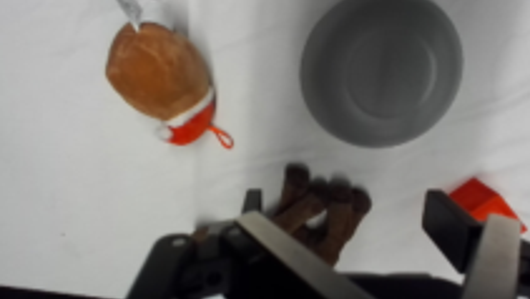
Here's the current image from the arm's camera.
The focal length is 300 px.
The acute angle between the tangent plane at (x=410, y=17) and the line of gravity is 70°.
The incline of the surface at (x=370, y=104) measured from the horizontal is 5°.
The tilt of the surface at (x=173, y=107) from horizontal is 46°.
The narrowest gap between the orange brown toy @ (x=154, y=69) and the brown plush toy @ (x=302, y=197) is 7.5 centimeters.
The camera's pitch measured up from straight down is 16°.
